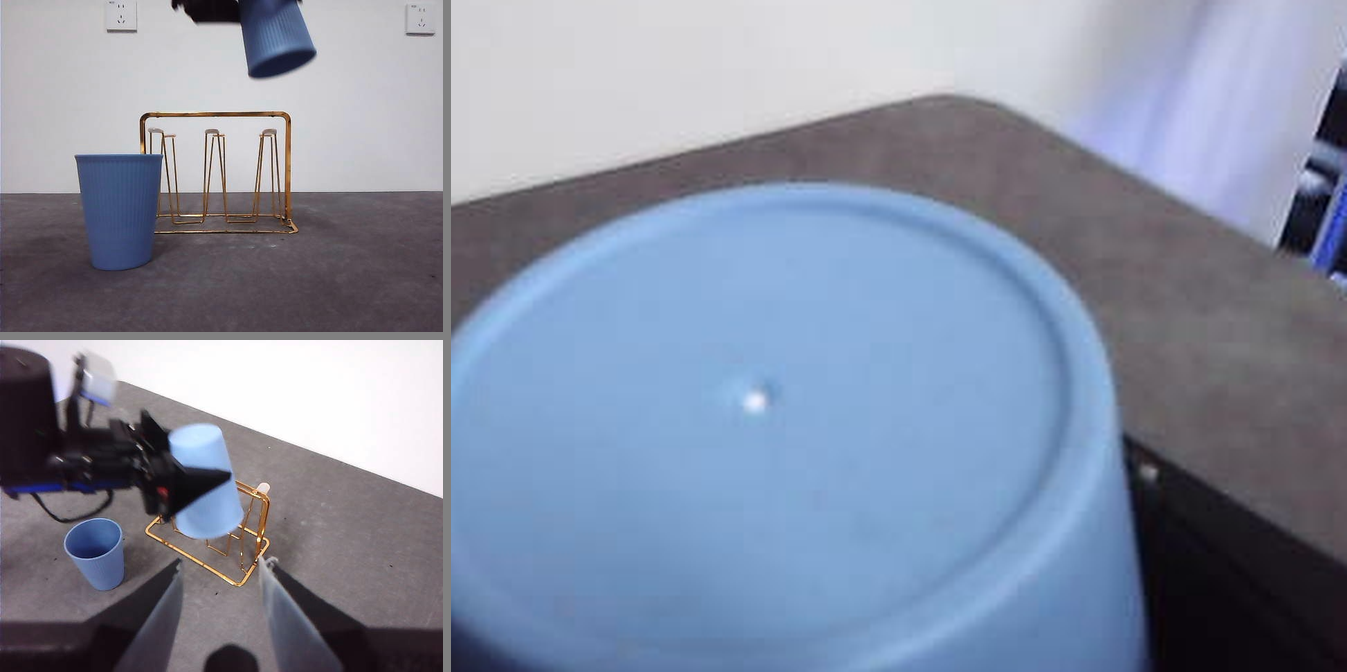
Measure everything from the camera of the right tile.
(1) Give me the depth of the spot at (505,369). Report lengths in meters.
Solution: about 0.095 meters
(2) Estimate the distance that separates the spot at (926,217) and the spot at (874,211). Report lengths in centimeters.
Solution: about 0.5 centimeters
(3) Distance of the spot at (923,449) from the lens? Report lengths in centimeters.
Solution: about 8.8 centimeters
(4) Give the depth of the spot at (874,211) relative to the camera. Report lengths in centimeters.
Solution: about 10.5 centimeters
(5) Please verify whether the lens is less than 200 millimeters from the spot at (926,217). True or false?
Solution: true
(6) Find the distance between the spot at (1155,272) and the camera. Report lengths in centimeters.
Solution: about 78.6 centimeters
